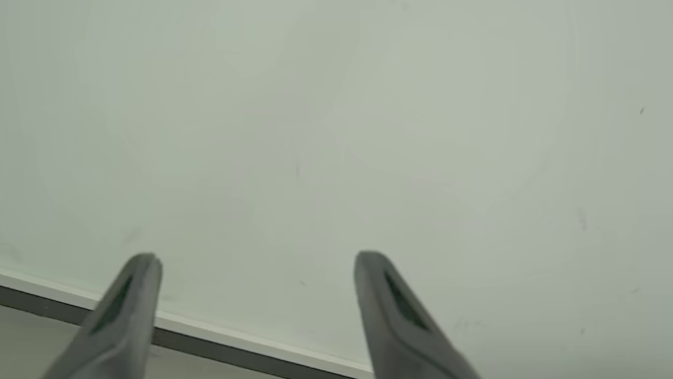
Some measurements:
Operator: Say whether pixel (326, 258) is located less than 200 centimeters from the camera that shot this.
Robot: Yes
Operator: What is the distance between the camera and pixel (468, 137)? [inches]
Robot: Roughly 27.4 inches
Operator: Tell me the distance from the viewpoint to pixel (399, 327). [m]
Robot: Roughly 0.087 meters
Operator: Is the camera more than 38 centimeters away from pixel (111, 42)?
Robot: Yes
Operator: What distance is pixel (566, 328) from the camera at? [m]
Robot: Roughly 0.859 meters
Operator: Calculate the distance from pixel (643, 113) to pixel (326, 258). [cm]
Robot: Roughly 46.6 centimeters
